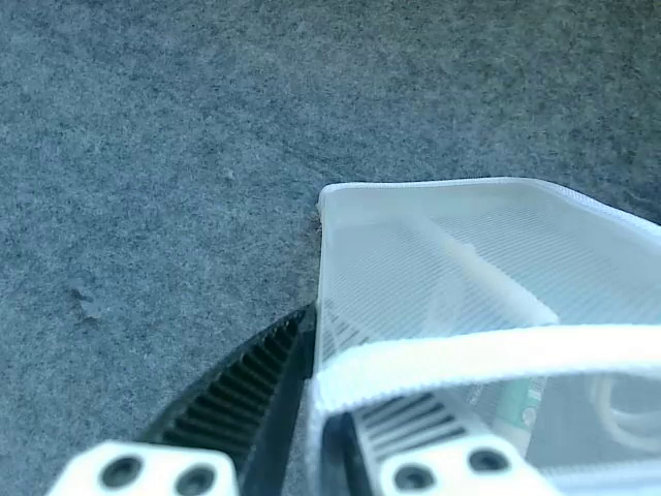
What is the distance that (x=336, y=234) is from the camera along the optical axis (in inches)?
10.53

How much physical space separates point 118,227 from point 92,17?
0.14 metres

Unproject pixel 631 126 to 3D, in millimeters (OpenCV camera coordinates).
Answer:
(182, -71, 280)

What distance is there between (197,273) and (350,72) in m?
0.15

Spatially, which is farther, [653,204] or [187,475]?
[653,204]

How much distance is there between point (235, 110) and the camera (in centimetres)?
28.1

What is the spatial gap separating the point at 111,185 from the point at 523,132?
0.24 metres

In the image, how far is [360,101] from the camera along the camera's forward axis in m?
0.28

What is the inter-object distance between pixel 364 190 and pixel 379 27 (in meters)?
0.11

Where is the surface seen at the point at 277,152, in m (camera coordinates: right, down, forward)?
(-0.030, -0.055, 0.277)

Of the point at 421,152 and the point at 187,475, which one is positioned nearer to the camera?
the point at 187,475

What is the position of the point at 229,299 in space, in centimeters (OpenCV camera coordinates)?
(-5.5, 3.1, 26.1)

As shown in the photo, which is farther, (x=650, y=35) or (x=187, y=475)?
(x=650, y=35)

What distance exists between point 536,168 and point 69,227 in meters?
0.27

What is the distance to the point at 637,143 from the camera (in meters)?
0.28

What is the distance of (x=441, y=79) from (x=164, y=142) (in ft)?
0.56

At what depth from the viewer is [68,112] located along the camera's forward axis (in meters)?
0.28

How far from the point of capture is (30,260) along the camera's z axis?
0.27 metres

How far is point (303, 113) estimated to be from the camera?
0.922 ft

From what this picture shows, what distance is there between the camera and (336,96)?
0.28 metres

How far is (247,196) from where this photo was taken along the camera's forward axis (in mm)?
272
